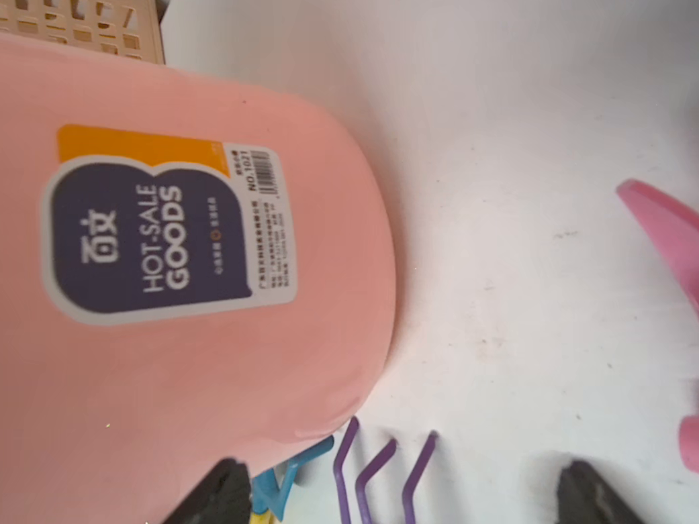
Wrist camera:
- the spot at pixel (x=157, y=397) range from camera: 13.5 centimeters
- the spot at pixel (x=22, y=343) depth value: 11.5 centimeters
- the spot at pixel (x=291, y=398) depth estimate: 17.0 centimeters
- estimated depth of the spot at pixel (x=527, y=390): 15.9 centimeters
- the spot at pixel (x=37, y=295) camera distance: 11.7 centimeters
